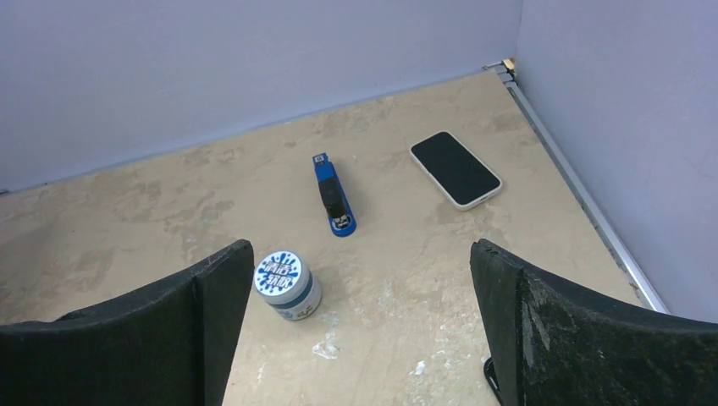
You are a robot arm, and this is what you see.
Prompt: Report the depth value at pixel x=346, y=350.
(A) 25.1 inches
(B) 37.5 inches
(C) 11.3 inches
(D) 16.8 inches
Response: (D) 16.8 inches

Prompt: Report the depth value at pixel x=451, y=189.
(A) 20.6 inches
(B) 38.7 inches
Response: (A) 20.6 inches

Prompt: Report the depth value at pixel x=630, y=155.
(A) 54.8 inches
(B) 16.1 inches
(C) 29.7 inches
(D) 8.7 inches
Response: (B) 16.1 inches

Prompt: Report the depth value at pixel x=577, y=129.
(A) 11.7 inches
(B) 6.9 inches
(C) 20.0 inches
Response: (C) 20.0 inches

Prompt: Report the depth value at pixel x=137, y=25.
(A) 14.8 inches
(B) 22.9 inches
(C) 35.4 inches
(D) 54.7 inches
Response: (B) 22.9 inches

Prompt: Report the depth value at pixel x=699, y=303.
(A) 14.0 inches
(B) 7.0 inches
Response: (A) 14.0 inches

